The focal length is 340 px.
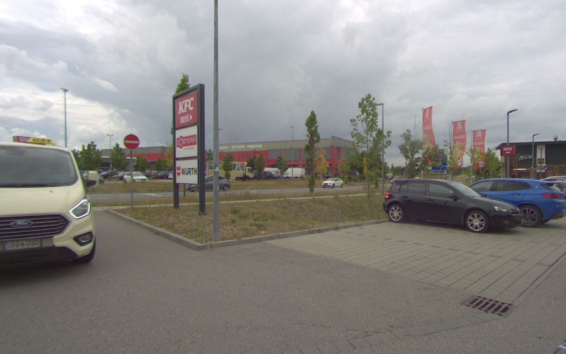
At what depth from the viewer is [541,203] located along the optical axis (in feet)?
34.0

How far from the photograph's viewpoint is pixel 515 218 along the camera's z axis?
903 centimetres

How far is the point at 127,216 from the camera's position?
438 inches

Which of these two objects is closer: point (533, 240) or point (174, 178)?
point (533, 240)

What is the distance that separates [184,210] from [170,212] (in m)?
0.98

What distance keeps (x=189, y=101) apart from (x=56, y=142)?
656cm

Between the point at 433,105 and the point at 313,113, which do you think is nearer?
the point at 433,105

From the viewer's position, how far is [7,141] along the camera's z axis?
19.3 ft

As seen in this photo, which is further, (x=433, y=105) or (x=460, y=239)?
(x=433, y=105)

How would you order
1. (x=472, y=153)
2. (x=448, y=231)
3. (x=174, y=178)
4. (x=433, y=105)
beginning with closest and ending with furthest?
(x=448, y=231), (x=174, y=178), (x=433, y=105), (x=472, y=153)

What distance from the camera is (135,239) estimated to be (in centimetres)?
781

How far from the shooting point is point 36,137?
639cm

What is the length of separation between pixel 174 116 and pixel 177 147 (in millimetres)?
1209

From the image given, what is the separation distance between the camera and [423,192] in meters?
10.7

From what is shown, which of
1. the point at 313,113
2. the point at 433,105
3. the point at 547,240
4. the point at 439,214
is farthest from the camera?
the point at 313,113

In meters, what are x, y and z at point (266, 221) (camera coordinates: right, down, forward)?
(-0.47, 1.26, 9.96)

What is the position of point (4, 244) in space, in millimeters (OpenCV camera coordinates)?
(-3553, 826, 4507)

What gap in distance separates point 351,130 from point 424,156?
682 centimetres

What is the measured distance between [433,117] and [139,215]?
19.5 m

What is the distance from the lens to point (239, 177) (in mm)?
59418

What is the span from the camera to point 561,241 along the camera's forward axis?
25.7ft

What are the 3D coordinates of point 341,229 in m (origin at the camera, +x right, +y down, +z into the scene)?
(1.63, 1.41, 9.39)

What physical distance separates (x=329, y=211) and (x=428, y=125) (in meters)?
10.1
